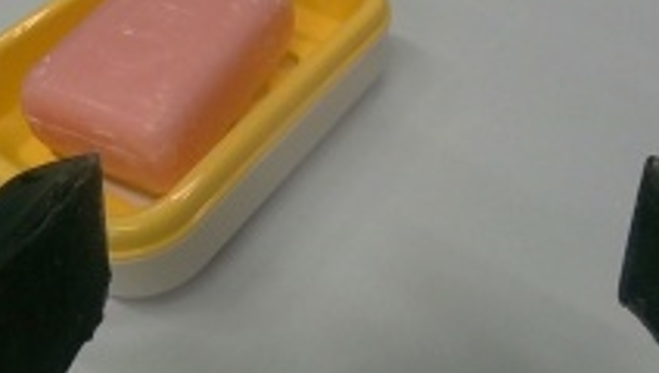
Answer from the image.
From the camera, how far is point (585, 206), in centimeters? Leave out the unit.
20.6
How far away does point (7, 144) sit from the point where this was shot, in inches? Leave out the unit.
7.8
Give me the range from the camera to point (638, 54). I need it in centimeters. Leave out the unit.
24.9
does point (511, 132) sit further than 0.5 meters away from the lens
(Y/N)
N.
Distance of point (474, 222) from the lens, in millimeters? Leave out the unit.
202
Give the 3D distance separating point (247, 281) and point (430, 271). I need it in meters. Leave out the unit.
0.051
